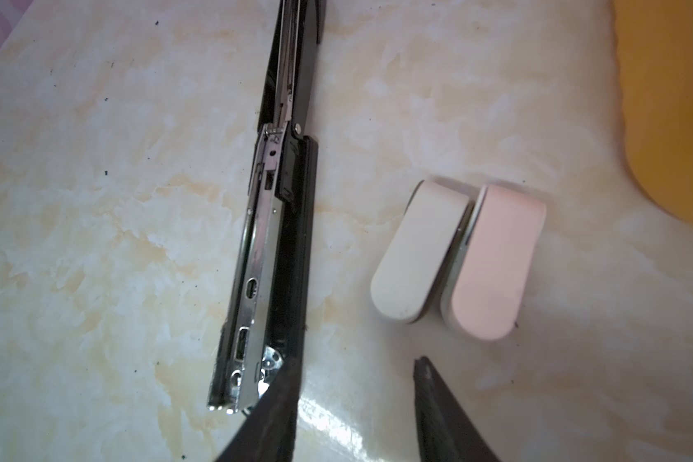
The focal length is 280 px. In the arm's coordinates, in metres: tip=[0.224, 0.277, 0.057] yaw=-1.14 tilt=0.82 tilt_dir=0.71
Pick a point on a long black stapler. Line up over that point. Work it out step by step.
Long black stapler: at (277, 224)
Where the gripper would land: (378, 352)
Gap right in the image ≈ -0.049 m
Gap up in the image ≈ 0.060 m
Image right, in the arm's axes = (cos(yaw), sin(yaw)) = (cos(-1.14), sin(-1.14)) = (0.418, -0.909)
Image up, in the arm's axes = (-sin(yaw), cos(yaw)) = (0.909, 0.418)
Move = gap right × image right + gap up × image up = -0.049 × (0.418, -0.909) + 0.060 × (0.909, 0.418) = (0.034, 0.070) m
Goal = tip + move = (0.224, 0.277) + (0.034, 0.070) = (0.258, 0.347) m
Length of the move = √(0.034² + 0.070²) = 0.078 m
Lined up before moving (within 0.02 m)? 0.078 ≥ 0.02, so no
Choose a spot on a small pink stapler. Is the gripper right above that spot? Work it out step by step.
Small pink stapler: at (491, 262)
Where the gripper would land: (378, 352)
Gap right in the image ≈ 0.051 m
Gap up in the image ≈ 0.035 m
Image right, in the arm's axes = (cos(yaw), sin(yaw)) = (cos(-1.14), sin(-1.14)) = (0.418, -0.909)
Image up, in the arm's axes = (-sin(yaw), cos(yaw)) = (0.909, 0.418)
Move = gap right × image right + gap up × image up = 0.051 × (0.418, -0.909) + 0.035 × (0.909, 0.418) = (0.053, -0.032) m
Goal = tip + move = (0.224, 0.277) + (0.053, -0.032) = (0.277, 0.245) m
Length of the move = √(0.053² + (-0.032)²) = 0.062 m
Lined up (within 0.02 m)? 0.062 ≥ 0.02, so no
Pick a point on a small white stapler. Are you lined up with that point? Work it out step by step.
Small white stapler: at (418, 254)
Where the gripper would land: (378, 352)
Gap right in the image ≈ 0.025 m
Gap up in the image ≈ 0.039 m
Image right, in the arm's axes = (cos(yaw), sin(yaw)) = (cos(-1.14), sin(-1.14)) = (0.418, -0.909)
Image up, in the arm's axes = (-sin(yaw), cos(yaw)) = (0.909, 0.418)
Move = gap right × image right + gap up × image up = 0.025 × (0.418, -0.909) + 0.039 × (0.909, 0.418) = (0.046, -0.006) m
Goal = tip + move = (0.224, 0.277) + (0.046, -0.006) = (0.270, 0.271) m
Length of the move = √(0.046² + (-0.006)²) = 0.046 m
Lined up (within 0.02 m)? 0.046 ≥ 0.02, so no
